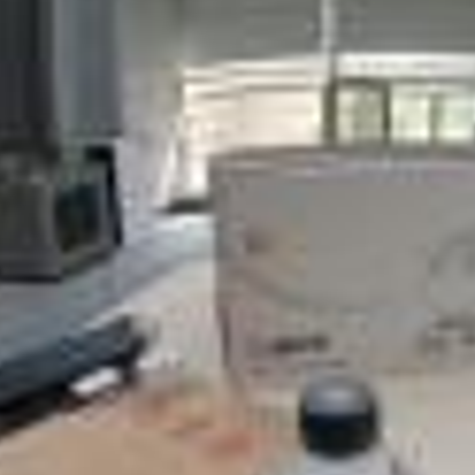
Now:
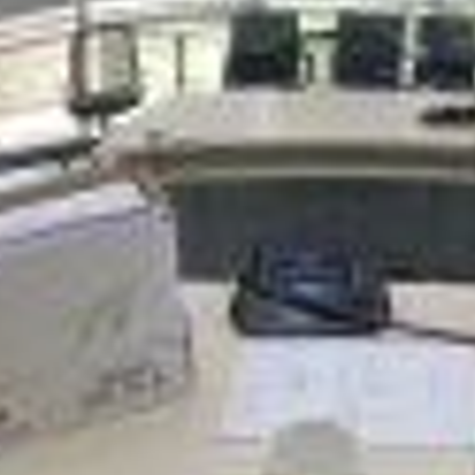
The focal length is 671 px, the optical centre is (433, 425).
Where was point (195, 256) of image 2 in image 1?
hidden
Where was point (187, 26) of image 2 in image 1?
[441, 90]
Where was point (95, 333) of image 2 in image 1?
[444, 271]
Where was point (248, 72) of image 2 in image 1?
out of view
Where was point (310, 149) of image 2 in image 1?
out of view
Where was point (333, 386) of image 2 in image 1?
out of view
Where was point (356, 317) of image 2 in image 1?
out of view
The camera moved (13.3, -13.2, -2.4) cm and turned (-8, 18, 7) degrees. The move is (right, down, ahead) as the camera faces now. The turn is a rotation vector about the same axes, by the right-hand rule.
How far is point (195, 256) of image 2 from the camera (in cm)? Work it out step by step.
In image 1: hidden, so can't triangulate
Estimated depth ≈ 223.6 cm
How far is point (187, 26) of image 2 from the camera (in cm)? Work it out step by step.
In image 1: (441, 90)
Lens distortion: too large to triangulate
Estimated depth ≈ 419.1 cm
